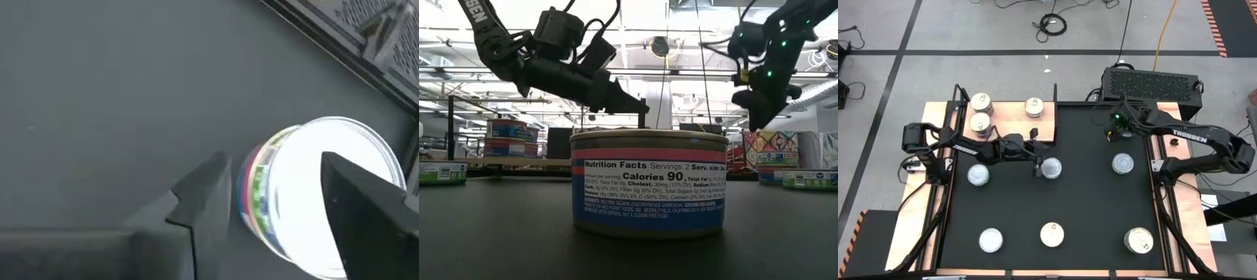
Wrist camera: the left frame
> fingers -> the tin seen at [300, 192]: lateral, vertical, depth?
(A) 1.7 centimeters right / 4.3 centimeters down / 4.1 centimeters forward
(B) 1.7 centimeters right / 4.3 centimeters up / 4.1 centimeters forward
A
